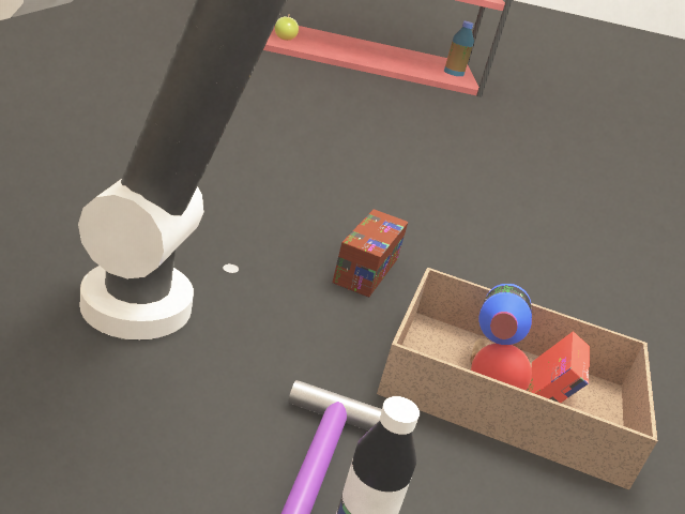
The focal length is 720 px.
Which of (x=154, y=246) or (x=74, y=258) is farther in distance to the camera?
(x=74, y=258)

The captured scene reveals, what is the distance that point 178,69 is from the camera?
71.1 cm

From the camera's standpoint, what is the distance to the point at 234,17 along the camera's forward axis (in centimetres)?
67.0

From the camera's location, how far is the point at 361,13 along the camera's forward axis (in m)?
2.729

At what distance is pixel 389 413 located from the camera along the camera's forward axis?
1.903ft

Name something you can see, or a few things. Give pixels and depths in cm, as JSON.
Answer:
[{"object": "box", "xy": [369, 253], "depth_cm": 100.6}, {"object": "hammer", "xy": [323, 438], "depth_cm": 74.1}, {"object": "bottle", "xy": [382, 463], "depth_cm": 58.9}]

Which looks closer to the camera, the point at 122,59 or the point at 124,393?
the point at 124,393

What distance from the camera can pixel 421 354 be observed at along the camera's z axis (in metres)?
0.816

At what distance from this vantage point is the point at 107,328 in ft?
2.751

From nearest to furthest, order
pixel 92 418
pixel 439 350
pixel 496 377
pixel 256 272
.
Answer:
pixel 92 418, pixel 496 377, pixel 439 350, pixel 256 272

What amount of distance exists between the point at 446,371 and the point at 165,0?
185.4 cm

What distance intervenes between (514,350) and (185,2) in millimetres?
1845

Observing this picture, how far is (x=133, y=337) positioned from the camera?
843mm

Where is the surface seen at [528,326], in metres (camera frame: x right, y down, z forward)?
(0.218, 0.081, 0.853)

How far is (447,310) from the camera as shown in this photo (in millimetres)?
1006

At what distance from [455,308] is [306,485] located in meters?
0.397

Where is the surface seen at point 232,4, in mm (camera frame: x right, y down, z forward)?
(-100, -231, 664)

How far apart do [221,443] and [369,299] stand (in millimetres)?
360
